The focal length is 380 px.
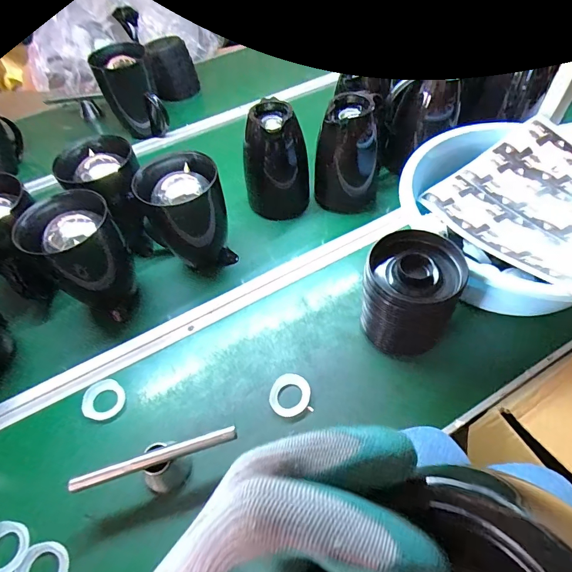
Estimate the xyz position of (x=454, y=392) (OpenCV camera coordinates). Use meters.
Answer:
(0.261, 0.165, 0.592)

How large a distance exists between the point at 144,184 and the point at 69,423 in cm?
37.0

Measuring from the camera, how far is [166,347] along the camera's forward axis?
0.628m

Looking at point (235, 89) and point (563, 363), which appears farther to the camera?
point (235, 89)

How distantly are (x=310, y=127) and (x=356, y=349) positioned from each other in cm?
51.0

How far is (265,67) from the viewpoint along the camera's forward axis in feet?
4.136

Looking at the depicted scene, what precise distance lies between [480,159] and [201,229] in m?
0.517

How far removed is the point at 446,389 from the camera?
0.593 meters

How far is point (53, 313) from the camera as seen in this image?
0.692m

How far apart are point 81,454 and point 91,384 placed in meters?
0.097

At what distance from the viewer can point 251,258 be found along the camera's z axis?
0.736 m

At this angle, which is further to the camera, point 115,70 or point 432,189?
point 115,70

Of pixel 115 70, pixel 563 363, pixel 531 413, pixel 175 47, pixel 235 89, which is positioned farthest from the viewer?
pixel 235 89

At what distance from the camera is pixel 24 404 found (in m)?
0.571

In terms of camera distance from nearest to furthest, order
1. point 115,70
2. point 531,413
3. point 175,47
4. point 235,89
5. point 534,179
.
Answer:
point 531,413 → point 534,179 → point 115,70 → point 175,47 → point 235,89

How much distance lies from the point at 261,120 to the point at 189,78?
23.97 inches

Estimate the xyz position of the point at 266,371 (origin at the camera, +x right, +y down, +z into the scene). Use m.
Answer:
(-0.030, 0.132, 0.588)

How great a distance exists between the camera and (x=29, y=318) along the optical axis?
67.2 cm

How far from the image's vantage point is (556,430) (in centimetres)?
48.5

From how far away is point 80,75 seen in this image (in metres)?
1.557

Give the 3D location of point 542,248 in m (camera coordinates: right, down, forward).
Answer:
(0.379, -0.056, 0.564)

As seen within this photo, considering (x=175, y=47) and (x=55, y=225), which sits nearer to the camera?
(x=55, y=225)

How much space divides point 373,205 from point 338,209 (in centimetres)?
7.5
